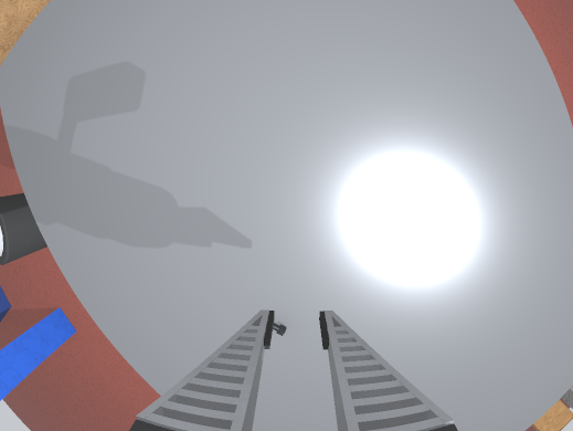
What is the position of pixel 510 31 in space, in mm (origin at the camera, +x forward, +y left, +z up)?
(173, -253, 204)

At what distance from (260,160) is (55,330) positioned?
152.7 centimetres

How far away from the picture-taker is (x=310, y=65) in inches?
7.47

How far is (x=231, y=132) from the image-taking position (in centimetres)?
20.0

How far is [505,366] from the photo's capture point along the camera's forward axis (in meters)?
0.253

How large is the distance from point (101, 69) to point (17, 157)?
0.166m

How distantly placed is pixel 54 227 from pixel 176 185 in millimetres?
168

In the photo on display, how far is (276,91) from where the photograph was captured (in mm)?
194

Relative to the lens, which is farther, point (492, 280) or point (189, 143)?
point (492, 280)

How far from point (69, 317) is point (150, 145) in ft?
4.937

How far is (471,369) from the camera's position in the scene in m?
0.250

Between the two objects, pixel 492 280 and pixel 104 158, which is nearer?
pixel 104 158

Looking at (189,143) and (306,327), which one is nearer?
(189,143)

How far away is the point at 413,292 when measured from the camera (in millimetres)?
225

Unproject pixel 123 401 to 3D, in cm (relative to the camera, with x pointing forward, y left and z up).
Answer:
(116.0, 101.1, -116.1)

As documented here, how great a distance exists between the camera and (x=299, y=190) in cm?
20.9

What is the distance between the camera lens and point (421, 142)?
0.657 feet
